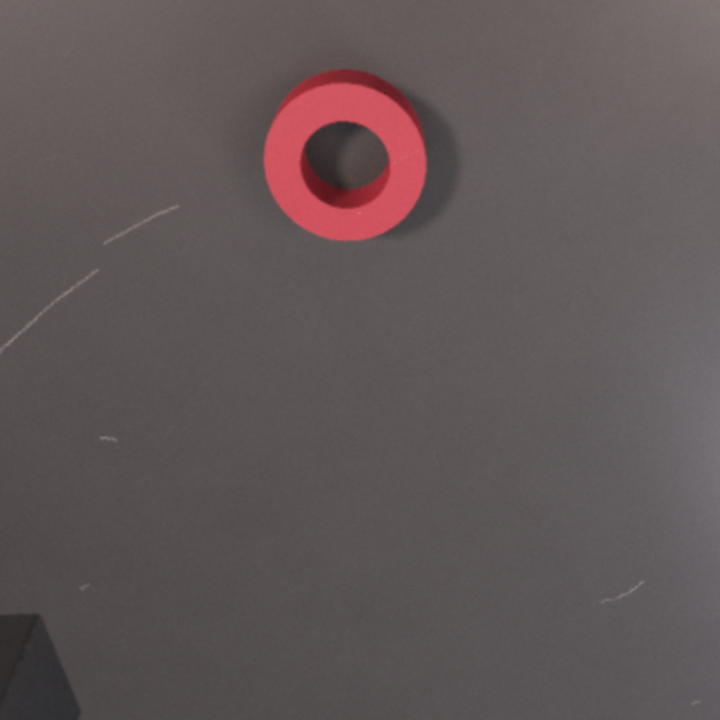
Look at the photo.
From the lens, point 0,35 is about 0.294 meters away.
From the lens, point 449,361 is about 0.360 meters away.
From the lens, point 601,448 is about 0.383 meters away.
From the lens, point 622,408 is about 0.370 meters away.
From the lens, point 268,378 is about 0.368 meters away.
